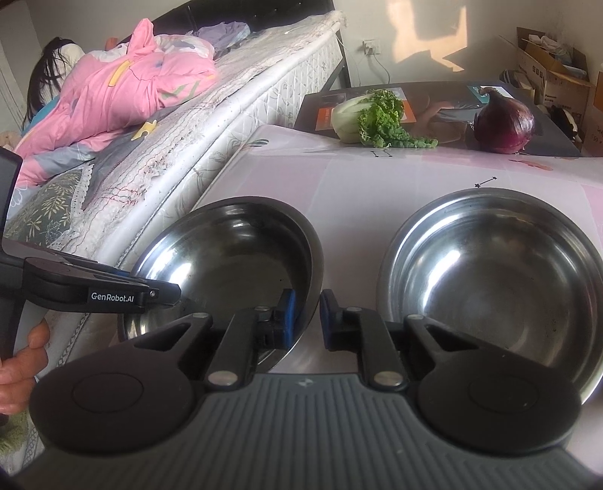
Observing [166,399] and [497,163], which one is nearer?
[166,399]

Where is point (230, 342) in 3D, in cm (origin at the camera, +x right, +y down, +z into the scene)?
(-2.1, 3.1, 7.1)

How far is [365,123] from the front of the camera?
1.212 feet

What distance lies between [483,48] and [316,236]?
1.671 metres

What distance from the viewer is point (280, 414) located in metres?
0.045

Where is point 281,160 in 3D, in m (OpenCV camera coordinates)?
(-0.031, -0.089, 0.353)

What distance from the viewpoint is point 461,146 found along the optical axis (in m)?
0.372

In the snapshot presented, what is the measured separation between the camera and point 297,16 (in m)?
1.243

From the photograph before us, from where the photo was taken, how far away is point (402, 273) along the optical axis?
162mm

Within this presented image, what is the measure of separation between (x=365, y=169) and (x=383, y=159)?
0.089 feet

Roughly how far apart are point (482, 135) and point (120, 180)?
0.523m

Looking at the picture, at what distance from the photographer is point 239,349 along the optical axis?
6.8 cm

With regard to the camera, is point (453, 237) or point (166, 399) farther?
point (453, 237)

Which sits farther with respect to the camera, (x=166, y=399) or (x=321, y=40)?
(x=321, y=40)

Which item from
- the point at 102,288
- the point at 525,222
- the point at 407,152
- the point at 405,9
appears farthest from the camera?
the point at 405,9

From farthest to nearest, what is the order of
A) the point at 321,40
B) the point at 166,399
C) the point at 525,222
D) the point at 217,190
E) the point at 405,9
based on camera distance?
the point at 405,9
the point at 321,40
the point at 217,190
the point at 525,222
the point at 166,399

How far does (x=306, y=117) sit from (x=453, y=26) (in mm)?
1288

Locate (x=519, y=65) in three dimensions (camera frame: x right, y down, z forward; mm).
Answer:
(1187, -914, 1015)

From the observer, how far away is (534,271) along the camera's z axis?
0.152 metres

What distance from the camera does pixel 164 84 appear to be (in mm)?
528

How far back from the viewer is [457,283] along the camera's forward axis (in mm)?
174

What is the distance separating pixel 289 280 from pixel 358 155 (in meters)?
0.196

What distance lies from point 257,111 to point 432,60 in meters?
1.237
